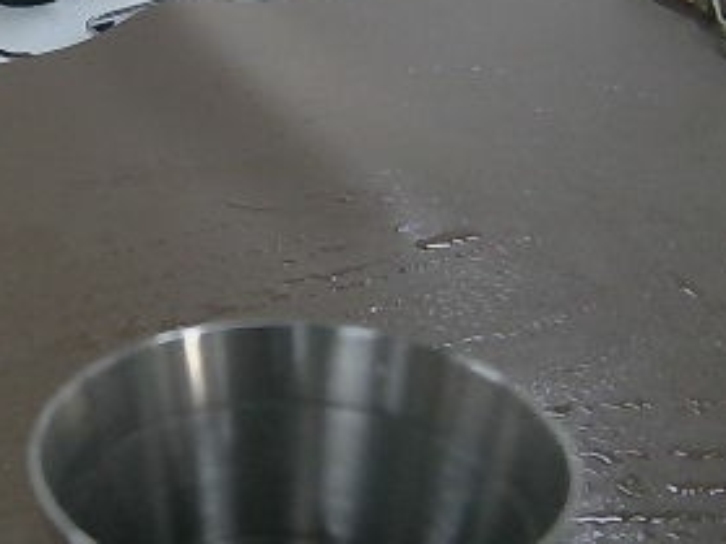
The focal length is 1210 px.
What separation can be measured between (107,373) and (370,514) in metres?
0.045

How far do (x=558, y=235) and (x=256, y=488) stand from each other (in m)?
0.257

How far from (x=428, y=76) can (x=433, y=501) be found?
1.199 ft

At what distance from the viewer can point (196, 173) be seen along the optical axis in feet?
1.535

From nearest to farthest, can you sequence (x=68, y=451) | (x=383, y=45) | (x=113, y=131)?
(x=68, y=451) → (x=113, y=131) → (x=383, y=45)

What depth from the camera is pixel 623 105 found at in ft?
1.638

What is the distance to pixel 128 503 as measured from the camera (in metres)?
0.177

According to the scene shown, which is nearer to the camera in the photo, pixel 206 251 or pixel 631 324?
pixel 631 324

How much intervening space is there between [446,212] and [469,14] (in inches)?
7.01

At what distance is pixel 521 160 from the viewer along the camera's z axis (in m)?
0.467

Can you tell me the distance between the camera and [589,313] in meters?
0.388

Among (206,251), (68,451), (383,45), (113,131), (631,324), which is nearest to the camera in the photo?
(68,451)

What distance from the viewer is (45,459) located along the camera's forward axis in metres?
0.164

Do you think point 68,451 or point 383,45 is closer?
point 68,451

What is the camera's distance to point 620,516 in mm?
319

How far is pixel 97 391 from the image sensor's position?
174mm

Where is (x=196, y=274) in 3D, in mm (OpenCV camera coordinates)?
(-57, 1, 411)

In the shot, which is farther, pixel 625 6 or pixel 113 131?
pixel 625 6

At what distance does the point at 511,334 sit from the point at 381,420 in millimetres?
199

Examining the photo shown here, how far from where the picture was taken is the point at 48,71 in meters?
0.551

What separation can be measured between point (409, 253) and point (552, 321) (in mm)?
57

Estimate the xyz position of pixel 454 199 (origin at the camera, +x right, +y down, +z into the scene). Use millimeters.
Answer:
(32, -27, 446)

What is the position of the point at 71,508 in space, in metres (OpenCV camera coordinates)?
(-0.040, 0.033, 0.167)
